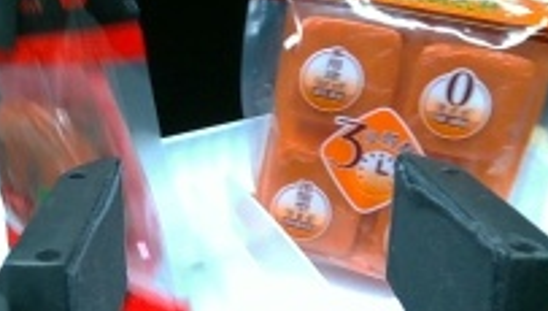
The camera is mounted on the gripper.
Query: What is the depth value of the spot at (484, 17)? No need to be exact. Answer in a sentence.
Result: In camera coordinates, the spot at (484, 17) has a depth of 32 cm.
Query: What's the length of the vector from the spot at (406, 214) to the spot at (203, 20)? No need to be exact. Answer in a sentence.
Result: The distance of the spot at (406, 214) from the spot at (203, 20) is about 121 cm.
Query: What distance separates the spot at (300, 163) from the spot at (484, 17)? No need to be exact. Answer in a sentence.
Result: The distance of the spot at (300, 163) from the spot at (484, 17) is about 12 cm.
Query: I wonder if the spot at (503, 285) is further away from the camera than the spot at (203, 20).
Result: no
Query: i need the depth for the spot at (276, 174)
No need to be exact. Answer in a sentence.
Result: In camera coordinates, the spot at (276, 174) has a depth of 36 cm.
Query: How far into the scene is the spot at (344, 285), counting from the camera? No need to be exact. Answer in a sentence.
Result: The scene depth at the spot at (344, 285) is 37 cm.
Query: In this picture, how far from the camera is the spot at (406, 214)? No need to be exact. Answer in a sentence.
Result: The distance between the lens and the spot at (406, 214) is 10 cm.
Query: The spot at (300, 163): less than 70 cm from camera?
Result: yes
